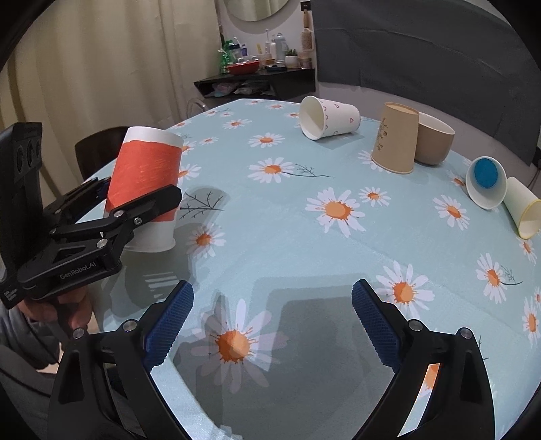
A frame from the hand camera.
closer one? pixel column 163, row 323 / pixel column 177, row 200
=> pixel column 163, row 323
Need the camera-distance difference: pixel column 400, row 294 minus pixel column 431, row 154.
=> roughly -9.7 cm
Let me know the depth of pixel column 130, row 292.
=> roughly 15.1 cm
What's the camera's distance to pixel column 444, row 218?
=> roughly 17.7 cm
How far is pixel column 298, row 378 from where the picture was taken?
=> roughly 10.2 cm
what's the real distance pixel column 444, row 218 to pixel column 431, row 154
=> roughly 11.8 cm
